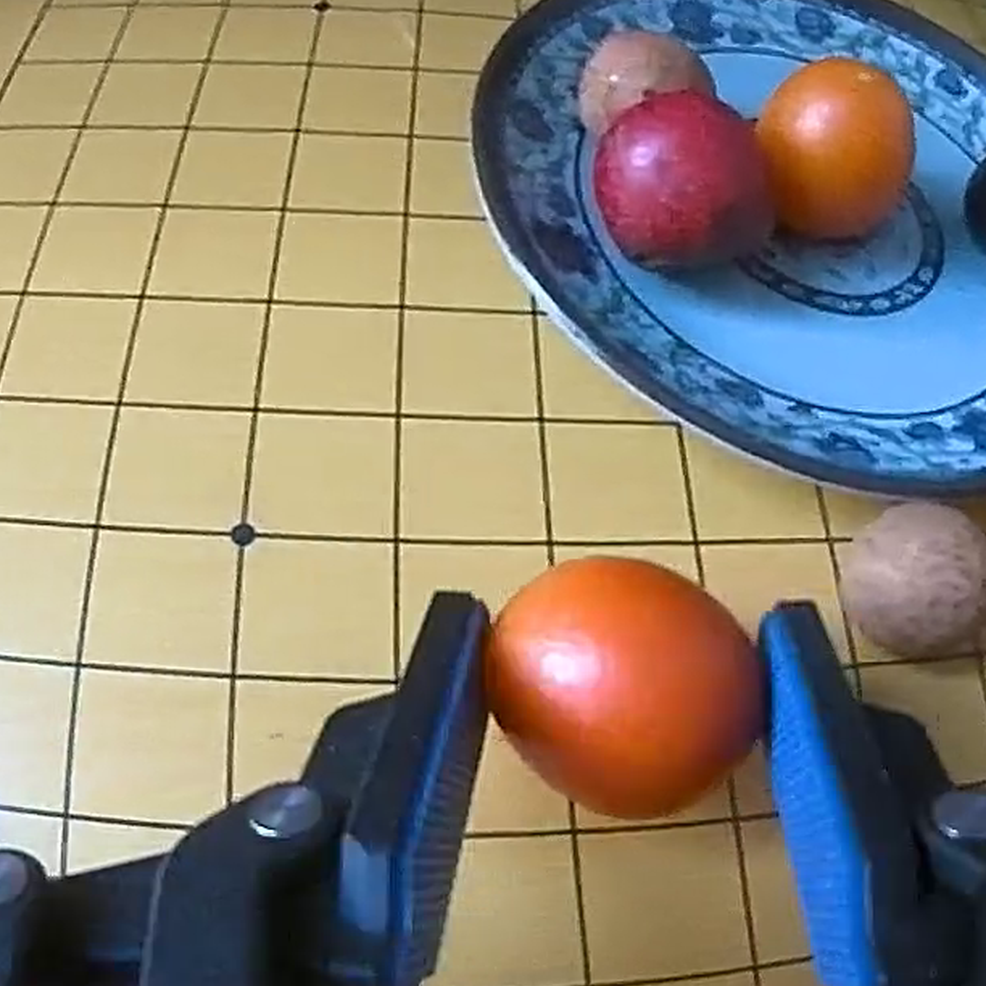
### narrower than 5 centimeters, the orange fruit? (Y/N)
Y

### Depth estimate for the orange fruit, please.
Somewhere near 10.4 centimeters.

